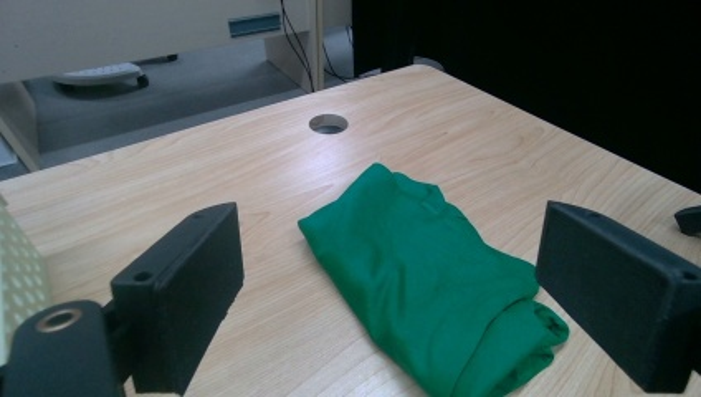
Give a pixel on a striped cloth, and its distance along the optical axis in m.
This image doesn't seem to have a striped cloth in it.
From this vantage point, how far off is the surface at (562, 100)? Use a full sentence.
The distance between the lens and the surface at (562, 100) is 1.081 metres.
From where this photo was taken, how far away is the surface at (486, 179)? Use a full sentence.
Relative to the camera, the surface at (486, 179) sits at a depth of 0.380 metres.
